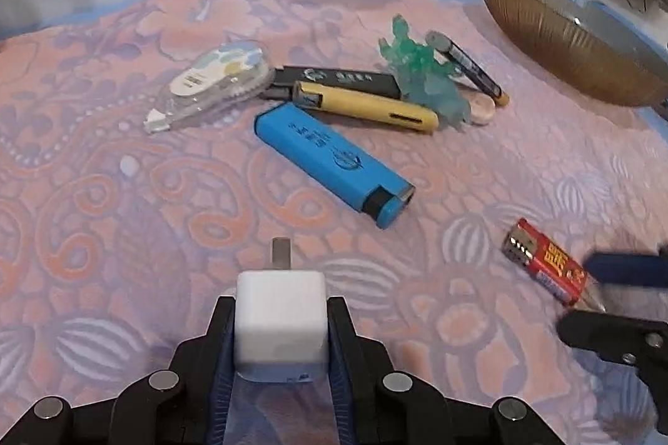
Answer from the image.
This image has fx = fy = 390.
Query: i need the depth for the brown ribbed bowl
Roughly is fine. Tell me briefly.
Result: 0.22 m from the camera.
Query: i need the depth for the yellow lighter
Roughly is fine. Tell me briefly.
Result: 0.18 m from the camera.
Query: i need the depth for the pink patterned cloth
Roughly is fine. Tell me briefly.
Result: 0.13 m from the camera.
Query: i need the depth for the white plug adapter
Roughly is fine. Tell me briefly.
Result: 0.10 m from the camera.
Query: How about the white plug adapter, does it exceed 0.01 m across? (Y/N)
Result: Y.
